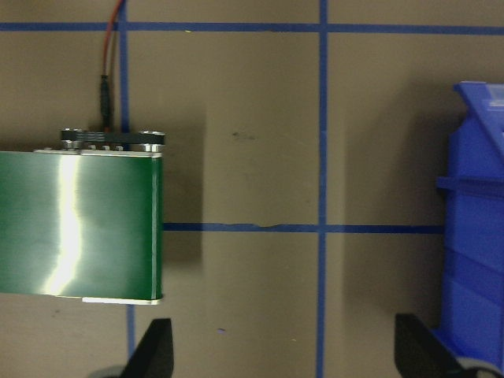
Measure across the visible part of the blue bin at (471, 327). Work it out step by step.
True span ≈ 29.7 cm
Edges: (470, 82), (470, 356)
Span in the image = 356 − 82 = 274 px
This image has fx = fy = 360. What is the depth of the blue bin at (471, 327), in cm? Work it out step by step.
Depth = focal length × true span / span in the image = 360 × 29.7 / 274 = 39.0 cm
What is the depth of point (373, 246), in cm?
45.8
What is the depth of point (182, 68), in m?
0.45
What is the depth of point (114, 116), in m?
0.45
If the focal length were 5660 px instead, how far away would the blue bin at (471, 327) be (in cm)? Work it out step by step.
Depth = focal length × true span / span in the image = 5660 × 29.7 / 274 = 613.5 cm
